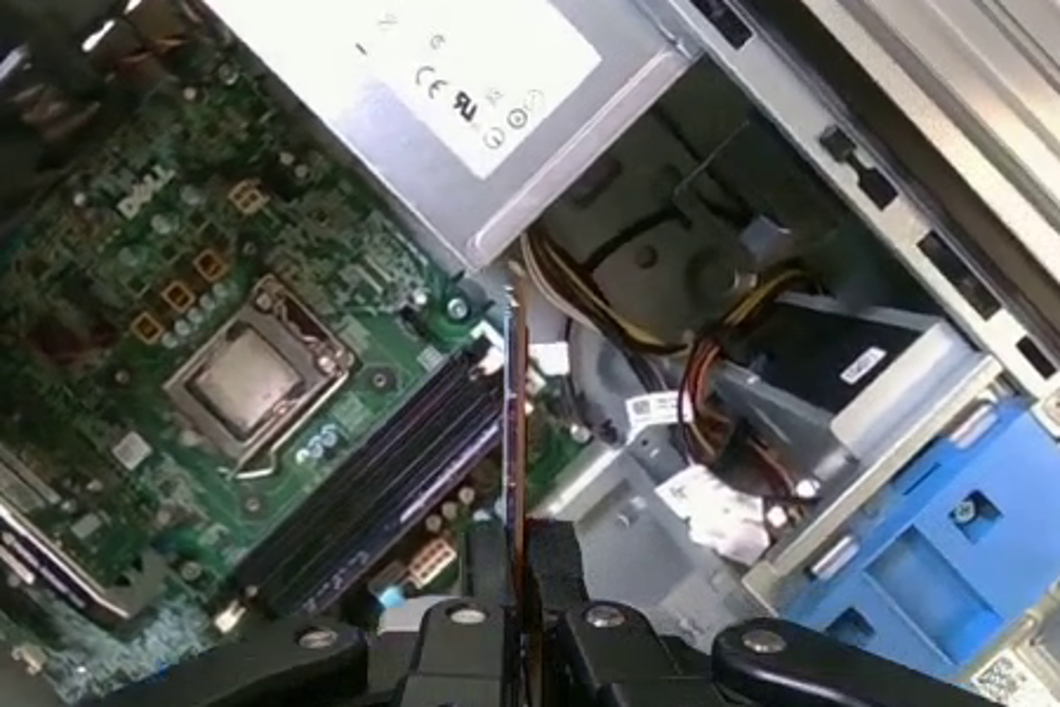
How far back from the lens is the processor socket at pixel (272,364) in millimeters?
381 millimetres
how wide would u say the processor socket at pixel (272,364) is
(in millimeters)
68 millimetres
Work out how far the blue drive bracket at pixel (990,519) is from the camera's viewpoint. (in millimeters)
237 millimetres
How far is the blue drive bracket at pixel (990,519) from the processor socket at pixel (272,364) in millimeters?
257 millimetres
